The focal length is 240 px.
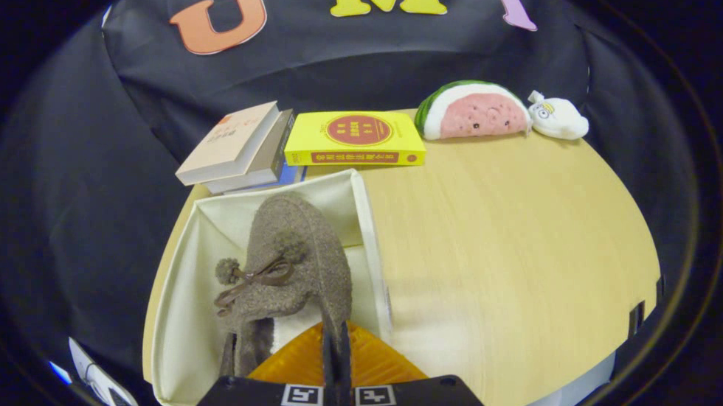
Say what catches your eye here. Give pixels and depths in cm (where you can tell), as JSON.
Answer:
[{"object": "small white plush", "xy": [557, 117]}, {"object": "open white storage box", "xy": [191, 303], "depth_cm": 16.2}, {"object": "yellow book", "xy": [362, 139], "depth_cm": 44.4}, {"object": "pale wooden tabletop", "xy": [500, 245], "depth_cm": 30.2}, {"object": "brown fuzzy shoe", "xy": [291, 265]}, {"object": "watermelon plush", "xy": [471, 110], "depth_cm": 43.7}]

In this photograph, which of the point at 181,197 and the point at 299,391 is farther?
the point at 181,197

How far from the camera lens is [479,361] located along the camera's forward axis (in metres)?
0.18

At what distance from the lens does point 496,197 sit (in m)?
0.37

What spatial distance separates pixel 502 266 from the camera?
276 millimetres

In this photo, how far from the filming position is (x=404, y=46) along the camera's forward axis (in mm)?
563

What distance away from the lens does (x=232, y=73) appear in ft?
1.83

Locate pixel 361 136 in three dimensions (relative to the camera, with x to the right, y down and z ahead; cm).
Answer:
(0.2, -15.0, 45.1)

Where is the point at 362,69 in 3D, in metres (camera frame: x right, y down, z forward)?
(0.012, -0.474, 0.623)

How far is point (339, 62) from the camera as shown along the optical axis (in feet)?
1.96

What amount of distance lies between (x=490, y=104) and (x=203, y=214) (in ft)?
1.89

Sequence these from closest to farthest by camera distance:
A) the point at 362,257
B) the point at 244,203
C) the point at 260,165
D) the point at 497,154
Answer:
the point at 244,203 < the point at 362,257 < the point at 260,165 < the point at 497,154

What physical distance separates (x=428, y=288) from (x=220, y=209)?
0.884ft

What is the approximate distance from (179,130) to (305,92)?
0.51 m

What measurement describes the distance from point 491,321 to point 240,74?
0.90m

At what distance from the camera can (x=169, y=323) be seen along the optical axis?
12.5 centimetres

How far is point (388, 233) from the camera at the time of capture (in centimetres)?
34.4

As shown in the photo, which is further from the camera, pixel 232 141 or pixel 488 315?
pixel 232 141
